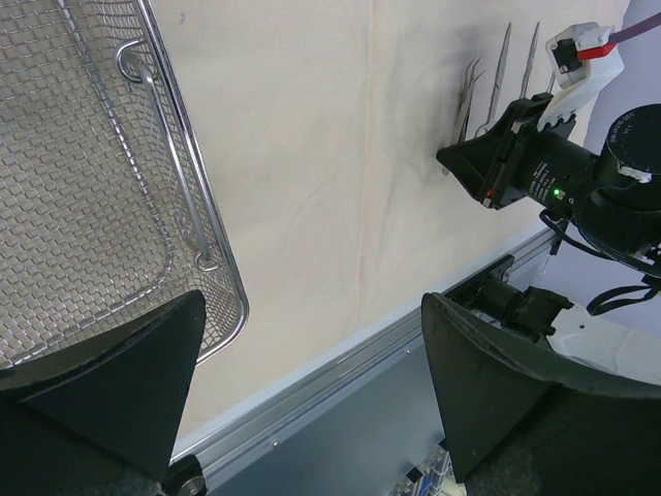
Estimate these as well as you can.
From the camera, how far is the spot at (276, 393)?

Close to 17.5 inches.

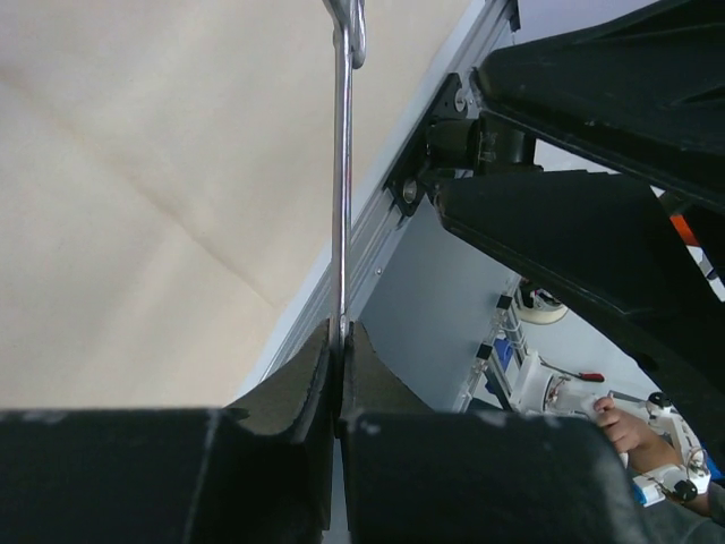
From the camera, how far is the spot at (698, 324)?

Close to 4.8 inches.

